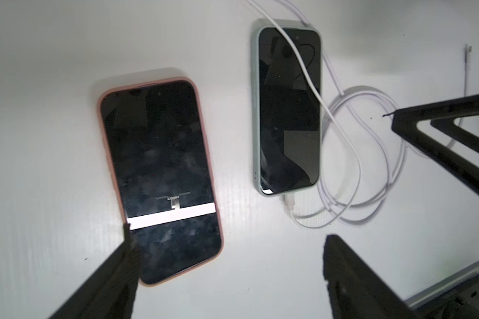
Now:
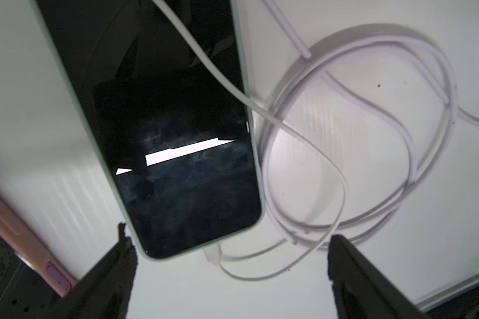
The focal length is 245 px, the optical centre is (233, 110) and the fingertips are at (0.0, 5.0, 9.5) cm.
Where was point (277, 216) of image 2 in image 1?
[323, 187]
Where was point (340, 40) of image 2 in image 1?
[354, 90]
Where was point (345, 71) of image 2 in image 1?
[356, 106]
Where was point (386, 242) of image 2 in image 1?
[378, 229]
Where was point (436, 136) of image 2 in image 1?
[400, 154]
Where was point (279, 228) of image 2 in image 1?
[322, 199]
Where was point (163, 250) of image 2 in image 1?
[269, 188]
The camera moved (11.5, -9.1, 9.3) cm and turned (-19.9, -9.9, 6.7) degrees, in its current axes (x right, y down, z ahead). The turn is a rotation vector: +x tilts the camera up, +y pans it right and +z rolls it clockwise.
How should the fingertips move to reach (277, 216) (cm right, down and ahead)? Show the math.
Same point in image 1: (323, 187)
Lens distortion: small
Corrected for the turn = (323, 187) rotated by (19.9, 9.9, -6.7) degrees = (374, 88)
Disparity in y = 88 - 216 = -128 px
Pixels from centre = 88 - 110 = -22 px
Depth = (focal length * move down - pixels from centre * move ahead) / disparity = (245 * (-9.1) - (-22) * 9.3) / (-128) = (-2229.5 - (-204.6)) / (-128) = -2024.9 / (-128) = 15.8 cm
Right of the camera ≈ 2.8 cm
Down from the camera ≈ 6.4 cm
From the fingertips = (right, down, depth) - fingertips = (2.8, 6.4, 15.8) - (0.0, 5.0, 9.5) = (2.8, 1.4, 6.3) cm
Between the fingers? no
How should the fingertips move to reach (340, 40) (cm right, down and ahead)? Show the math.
Same point in image 1: (354, 90)
Lens distortion: small
Corrected for the turn = (354, 90) rotated by (19.9, 9.9, -6.7) degrees = (421, -32)
Disparity in x = 421 - 340 = 81 px
Pixels from centre = 421 - 233 = 188 px
Depth = (focal length * move right - pixels from centre * move ahead) / disparity = (245 * 11.5 - 188 * 9.3) / 81 = (2817.5 - 1748.4) / 81 = 1069.1 / 81 = 13.2 cm
Right of the camera ≈ 5.8 cm
Down from the camera ≈ -3.5 cm
From the fingertips = (right, down, depth) - fingertips = (5.8, -3.5, 13.2) - (0.0, 5.0, 9.5) = (5.8, -8.5, 3.7) cm
Between the fingers? no
